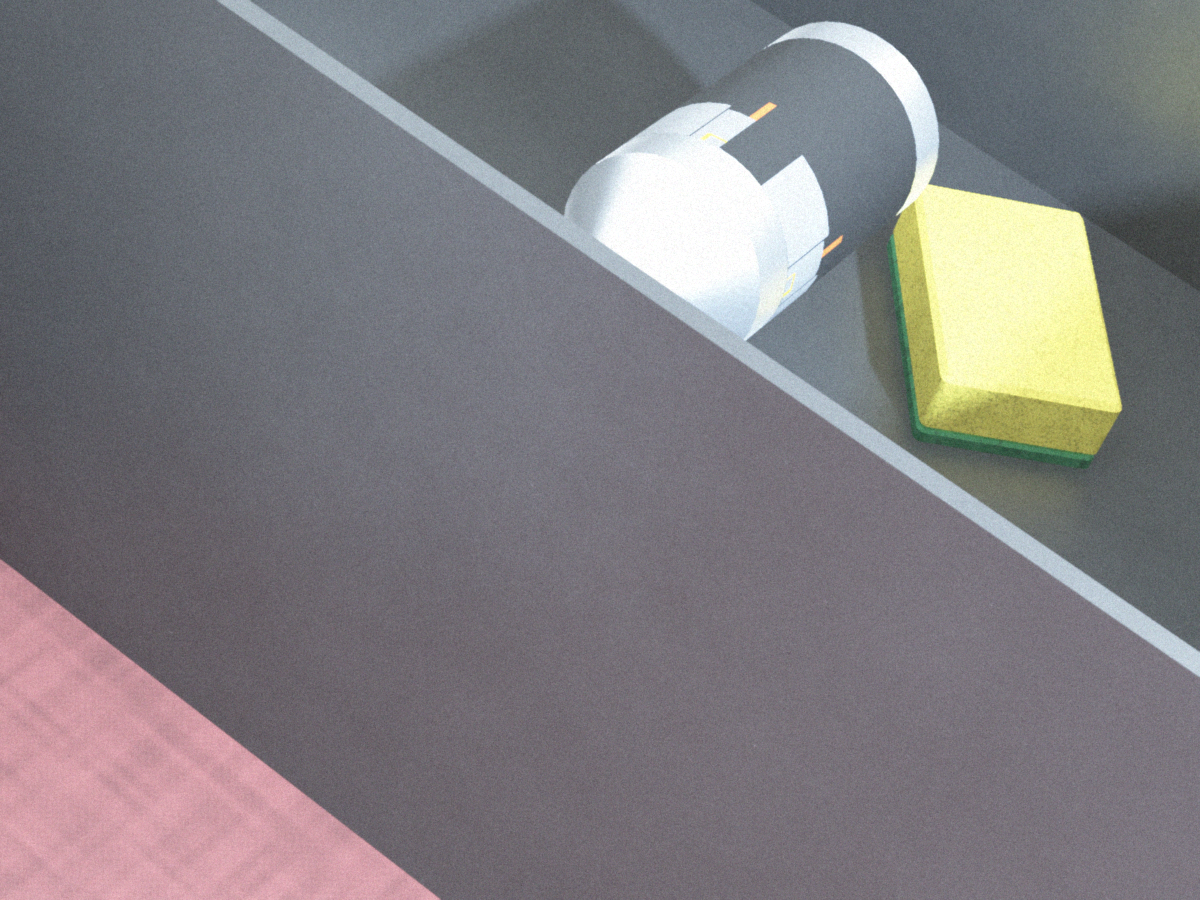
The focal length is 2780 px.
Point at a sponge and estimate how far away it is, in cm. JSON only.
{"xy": [1001, 328], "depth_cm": 88.9}
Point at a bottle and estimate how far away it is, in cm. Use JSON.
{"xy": [767, 173], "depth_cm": 78.3}
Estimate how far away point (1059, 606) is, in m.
0.552
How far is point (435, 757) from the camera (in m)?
0.696
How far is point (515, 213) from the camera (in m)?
0.583
